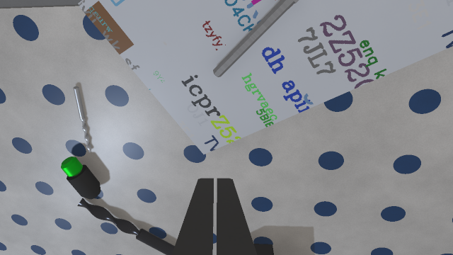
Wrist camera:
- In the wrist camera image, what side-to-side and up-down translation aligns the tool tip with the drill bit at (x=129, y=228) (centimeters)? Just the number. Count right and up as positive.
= -8.9, -18.8
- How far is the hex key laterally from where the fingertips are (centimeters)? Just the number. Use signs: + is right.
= +2.1
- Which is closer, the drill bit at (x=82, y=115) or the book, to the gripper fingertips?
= book
